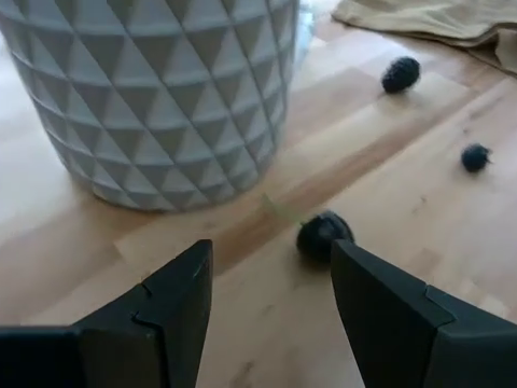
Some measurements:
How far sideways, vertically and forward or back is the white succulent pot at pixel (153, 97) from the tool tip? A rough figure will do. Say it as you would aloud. Left by forty-three millimetres, then up by forty-six millimetres, then forward by thirty-one millimetres.
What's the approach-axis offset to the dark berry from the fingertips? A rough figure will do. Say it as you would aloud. Thirty-five millimetres.
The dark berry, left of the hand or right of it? Right.
